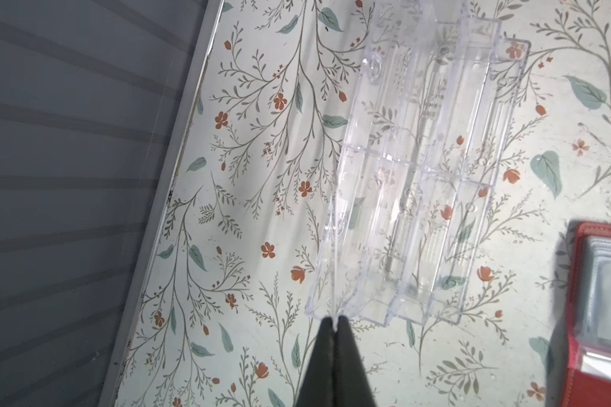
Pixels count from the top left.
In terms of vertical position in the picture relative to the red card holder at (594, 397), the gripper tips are further up.
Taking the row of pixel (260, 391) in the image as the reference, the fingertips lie above it.
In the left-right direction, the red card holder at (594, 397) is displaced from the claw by 7.2 inches right.
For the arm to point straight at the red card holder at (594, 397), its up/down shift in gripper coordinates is 5.1 inches down.
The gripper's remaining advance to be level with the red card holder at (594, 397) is 1.6 inches.
